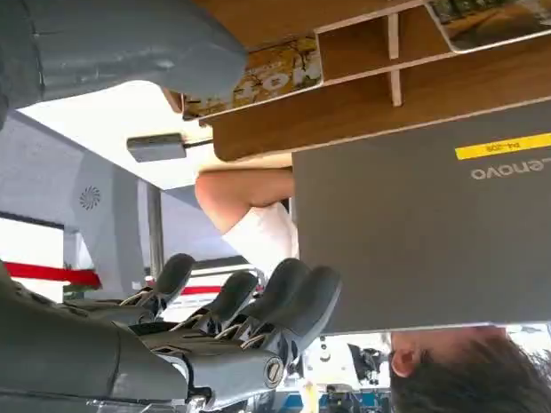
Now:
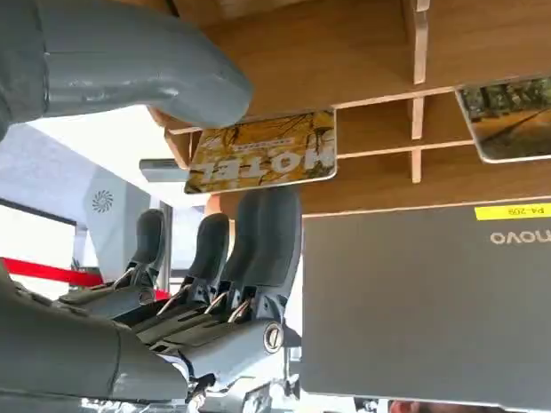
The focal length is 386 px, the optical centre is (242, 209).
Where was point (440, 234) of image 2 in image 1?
[424, 176]
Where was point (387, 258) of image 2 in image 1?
[377, 204]
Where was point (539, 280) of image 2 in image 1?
[520, 208]
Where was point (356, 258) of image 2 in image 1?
[347, 207]
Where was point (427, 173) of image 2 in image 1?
[407, 96]
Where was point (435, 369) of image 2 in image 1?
[429, 300]
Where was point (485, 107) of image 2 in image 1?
[454, 13]
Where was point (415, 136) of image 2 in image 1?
[392, 55]
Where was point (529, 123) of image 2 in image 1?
[493, 18]
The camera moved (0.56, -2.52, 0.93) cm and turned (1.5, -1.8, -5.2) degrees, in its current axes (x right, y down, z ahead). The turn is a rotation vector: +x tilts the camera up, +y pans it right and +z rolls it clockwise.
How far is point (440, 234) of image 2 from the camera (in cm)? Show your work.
Match in image 1: (424, 176)
Lens distortion: small
Without the rotation = (424, 176) rotated by (-1.5, 1.8, 5.2) degrees = (441, 203)
Disparity in y = 203 − 234 = -31 px
Pixels from centre = 203 − 209 = -6 px
Depth = (focal length × move down − pixels from centre × move ahead) / disparity = (386 × (-2.52) − (-6) × 0.93) / (-31) = (-972.72 − (-5.58)) / (-31) = -967.14 / (-31) = 31.2 cm
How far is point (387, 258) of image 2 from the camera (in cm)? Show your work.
Match in image 1: (377, 204)
Lens distortion: small
Without the rotation = (377, 204) rotated by (-1.5, 1.8, 5.2) degrees = (390, 227)
Disparity in y = 227 − 258 = -31 px
Pixels from centre = 227 − 209 = 18 px
Depth = (focal length × move down − pixels from centre × move ahead) / disparity = (386 × (-2.52) − 18 × 0.93) / (-31) = (-972.72 − 16.74) / (-31) = -989.46 / (-31) = 31.9 cm
